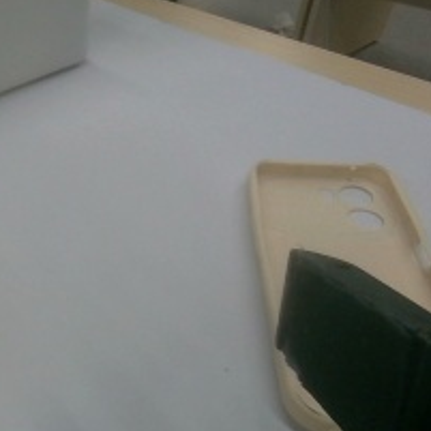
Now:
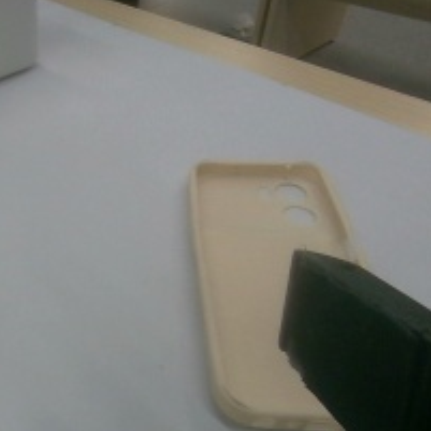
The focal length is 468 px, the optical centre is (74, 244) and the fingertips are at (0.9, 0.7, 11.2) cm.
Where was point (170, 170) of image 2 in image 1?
[227, 170]
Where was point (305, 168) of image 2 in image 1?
[372, 170]
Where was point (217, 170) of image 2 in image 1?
[278, 170]
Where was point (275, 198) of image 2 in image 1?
[339, 200]
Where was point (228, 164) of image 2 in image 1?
[289, 164]
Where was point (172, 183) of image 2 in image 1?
[230, 183]
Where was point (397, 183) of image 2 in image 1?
out of view
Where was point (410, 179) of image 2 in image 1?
out of view
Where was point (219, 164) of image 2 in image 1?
[280, 164]
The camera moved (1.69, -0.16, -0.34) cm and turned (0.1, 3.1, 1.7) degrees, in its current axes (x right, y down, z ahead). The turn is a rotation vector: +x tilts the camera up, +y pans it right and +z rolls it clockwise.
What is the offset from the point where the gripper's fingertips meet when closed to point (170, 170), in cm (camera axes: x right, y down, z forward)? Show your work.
Match in image 1: (227, 170)
Lens distortion: small
Corrected for the turn = (227, 170) rotated by (-0.1, -3.1, -1.7) degrees = (197, 168)
Parallax in x = 197 - 170 = 27 px
Pixels from centre = 197 - 74 = 123 px
Depth = (focal length * move right - pixels from centre * move ahead) / parallax = (468 * 1.69 - 123 * (-0.34)) / 27 = (790.92 - (-41.82)) / 27 = 832.74 / 27 = 30.8 cm
Right of the camera = (x - centre x) * depth / focal length = (170 - 74) * 30.8 / 468 = 6.3 cm
Down from the camera = (y - centre y) * depth / focal length = (170 - 244) * 30.8 / 468 = -4.9 cm
From the fingertips = (right, down, depth) - fingertips = (6.3, -4.9, 30.8) - (0.9, 0.7, 11.2) = (5.4, -5.6, 19.6) cm
Would the fingertips close on that exact spot? no
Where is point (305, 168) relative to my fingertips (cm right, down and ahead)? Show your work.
Match in image 1: (372, 170)
Lens distortion: small
Corrected for the turn = (372, 170) rotated by (-0.1, -3.1, -1.7) degrees = (335, 165)
Parallax in x = 335 - 305 = 30 px
Pixels from centre = 335 - 74 = 261 px
Depth = (focal length * move right - pixels from centre * move ahead) / parallax = (468 * 1.69 - 261 * (-0.34)) / 30 = (790.92 - (-88.74)) / 30 = 879.66 / 30 = 29.3 cm
Right of the camera = (x - centre x) * depth / focal length = (305 - 74) * 29.3 / 468 = 14.5 cm
Down from the camera = (y - centre y) * depth / focal length = (168 - 244) * 29.3 / 468 = -4.8 cm
From the fingertips = (right, down, depth) - fingertips = (14.5, -4.8, 29.3) - (0.9, 0.7, 11.2) = (13.6, -5.5, 18.1) cm
Would the fingertips close on that exact spot? no
